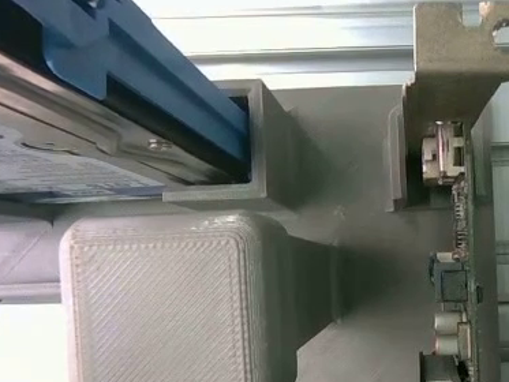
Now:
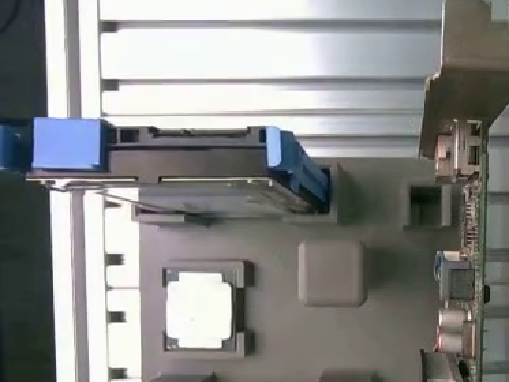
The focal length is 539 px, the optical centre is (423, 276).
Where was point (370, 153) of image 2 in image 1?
[334, 83]
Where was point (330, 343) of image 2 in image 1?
out of view
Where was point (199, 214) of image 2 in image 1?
[15, 197]
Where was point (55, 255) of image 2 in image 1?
out of view
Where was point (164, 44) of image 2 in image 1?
out of view
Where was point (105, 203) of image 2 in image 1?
out of view
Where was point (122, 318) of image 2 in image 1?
out of view
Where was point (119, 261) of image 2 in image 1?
out of view
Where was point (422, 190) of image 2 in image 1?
hidden
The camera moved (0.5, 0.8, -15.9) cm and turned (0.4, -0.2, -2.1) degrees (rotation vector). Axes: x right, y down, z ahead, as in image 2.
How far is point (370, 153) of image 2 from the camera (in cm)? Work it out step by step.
Same point in image 1: (334, 83)
Lens distortion: small
With the camera's turn undone = (334, 83) rotated by (-0.4, 0.2, 2.1) degrees = (343, 84)
Parallax in y = 84 - 153 = -69 px
Pixels from centre = 84 - 276 = -192 px
Depth = (focal length · move down - pixels from centre · move ahead) / parallax = (539 · 0.8 - (-192) · (-15.9)) / (-69) = (431.2 - 3052.8) / (-69) = -2621.6 / (-69) = 38.0 cm
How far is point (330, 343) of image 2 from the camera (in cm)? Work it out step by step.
Same point in image 1: out of view, so can't triangulate
Estimated depth ≈ 37.1 cm
